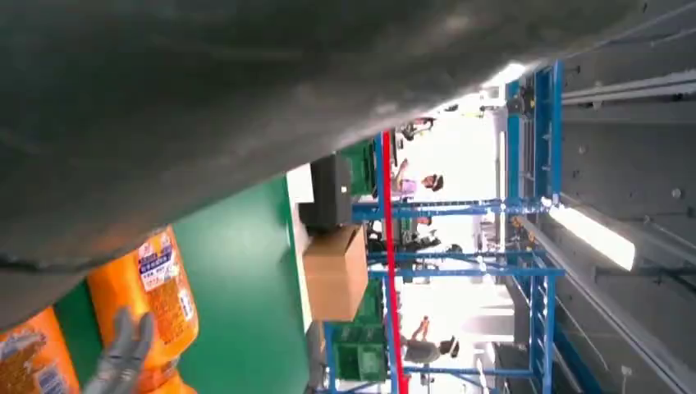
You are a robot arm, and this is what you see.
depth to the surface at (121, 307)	303 mm
